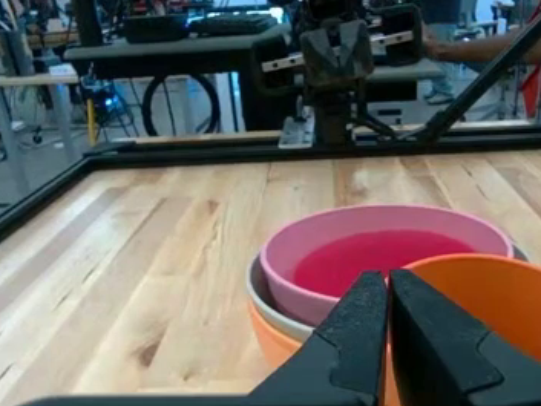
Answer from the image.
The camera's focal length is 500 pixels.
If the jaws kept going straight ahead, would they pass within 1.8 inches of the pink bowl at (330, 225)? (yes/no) no
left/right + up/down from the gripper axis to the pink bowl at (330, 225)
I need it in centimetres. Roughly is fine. left: 2 centimetres; down: 8 centimetres
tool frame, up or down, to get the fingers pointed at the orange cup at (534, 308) down
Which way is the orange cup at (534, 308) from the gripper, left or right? right
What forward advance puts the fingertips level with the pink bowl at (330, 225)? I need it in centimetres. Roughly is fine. 24 centimetres
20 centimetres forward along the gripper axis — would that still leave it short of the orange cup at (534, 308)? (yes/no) no
